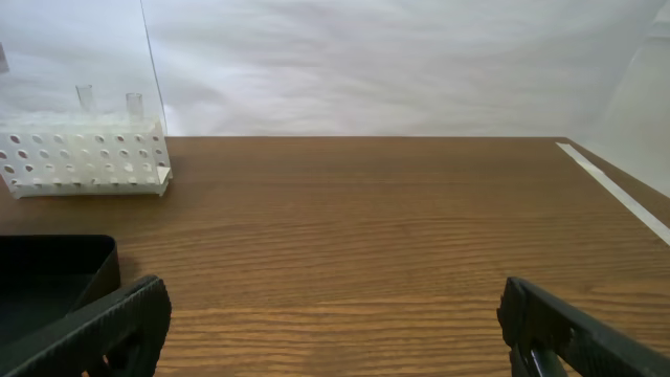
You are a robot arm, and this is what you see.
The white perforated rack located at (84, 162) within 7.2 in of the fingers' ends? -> No
